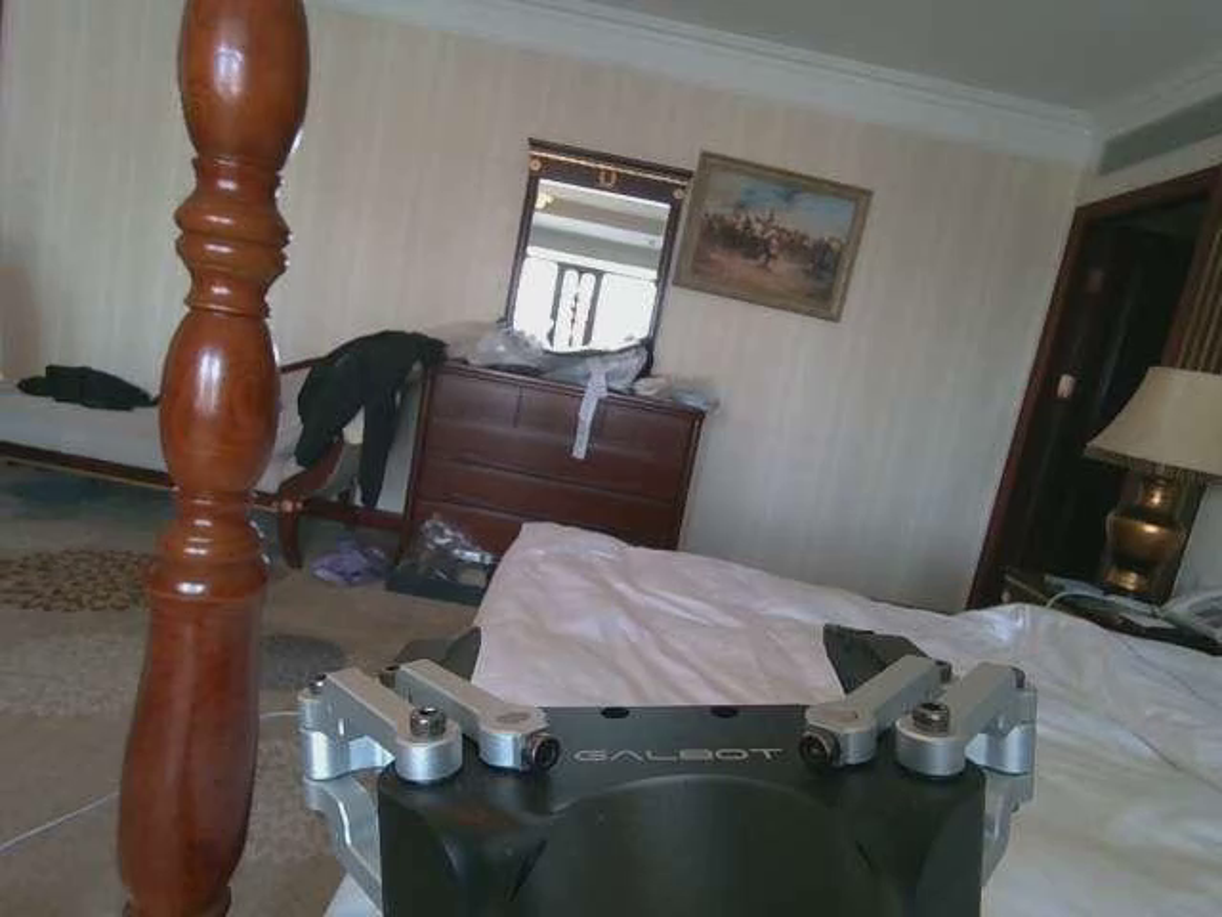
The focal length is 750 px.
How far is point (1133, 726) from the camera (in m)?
1.232
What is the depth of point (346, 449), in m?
2.875
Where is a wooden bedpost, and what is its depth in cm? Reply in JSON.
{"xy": [243, 52], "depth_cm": 49.2}
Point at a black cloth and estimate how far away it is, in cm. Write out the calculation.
Location: (363, 373)
Opposite edges: (308, 378), (396, 420)
Span in the image = √((396 - 308)² + (420 - 378)²) = 98 px
Real span ≈ 38.5 cm
Depth = focal length · real span / span in the image = 750 · 38.5 / 98 = 294.6 cm
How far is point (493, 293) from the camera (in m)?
3.537
